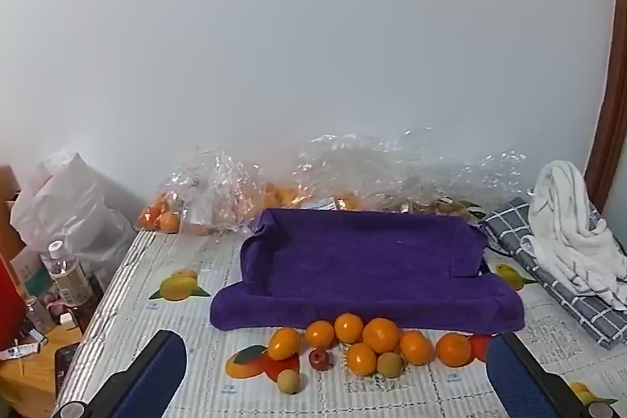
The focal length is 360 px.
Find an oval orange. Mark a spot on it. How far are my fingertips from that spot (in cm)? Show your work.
Where the fingertips would meet: pixel (336, 324), depth: about 13.1 cm
Oval orange: pixel (380, 333), depth: about 38.1 cm
Ahead = object depth - fingertip depth = 38.1 - 13.1 = 25.0 cm
Right of the fingertips: about 4.7 cm
Down from the fingertips: about 7.7 cm
Straight-line distance = sqrt(ahead^2 + right^2 + down^2) = sqrt(25.0^2 + 4.7^2 + 7.7^2) = 26.6 cm
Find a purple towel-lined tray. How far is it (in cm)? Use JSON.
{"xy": [406, 269], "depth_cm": 52.0}
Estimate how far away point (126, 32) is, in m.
0.514
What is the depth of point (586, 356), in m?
0.374
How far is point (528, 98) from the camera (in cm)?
61.9
